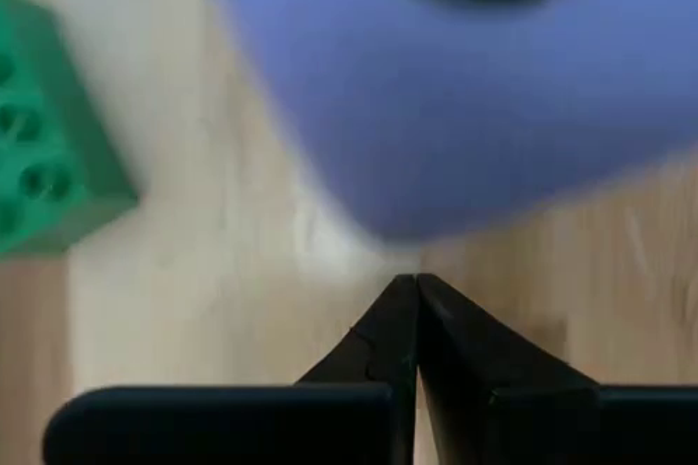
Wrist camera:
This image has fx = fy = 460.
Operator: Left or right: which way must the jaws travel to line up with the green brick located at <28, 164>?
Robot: Left
